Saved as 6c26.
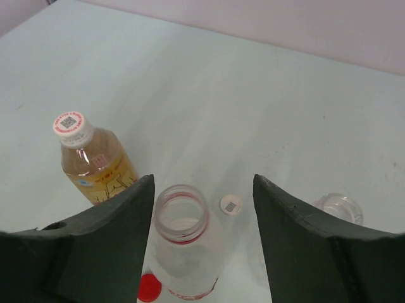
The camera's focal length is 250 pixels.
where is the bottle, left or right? left
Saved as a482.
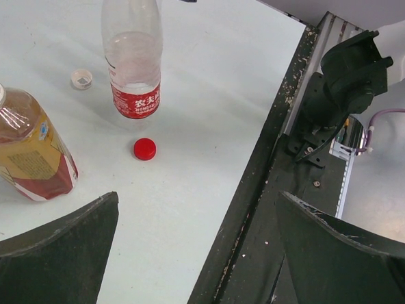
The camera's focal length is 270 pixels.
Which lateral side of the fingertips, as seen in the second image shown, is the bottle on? left
